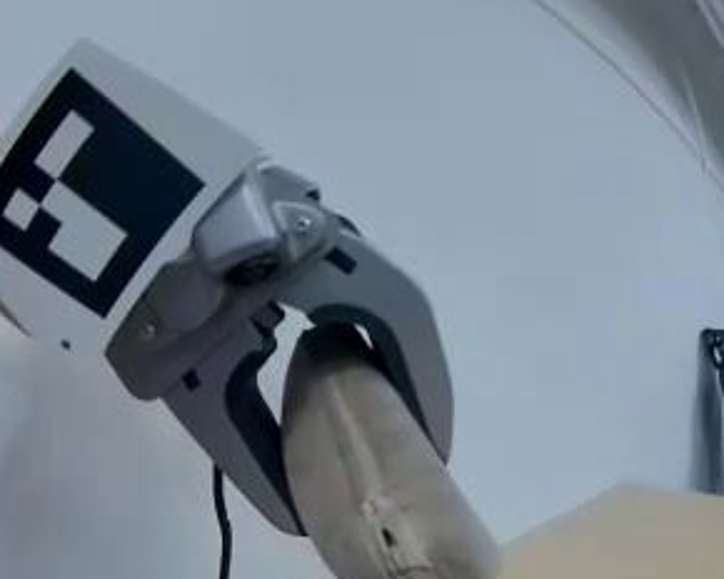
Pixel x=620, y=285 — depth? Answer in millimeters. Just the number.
883

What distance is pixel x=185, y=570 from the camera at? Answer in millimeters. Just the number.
335

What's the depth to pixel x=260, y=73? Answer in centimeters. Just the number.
54.0

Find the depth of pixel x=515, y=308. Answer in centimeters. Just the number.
66.4

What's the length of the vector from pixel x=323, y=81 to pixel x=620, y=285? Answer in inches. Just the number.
33.4

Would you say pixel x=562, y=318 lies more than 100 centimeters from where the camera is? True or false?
False.

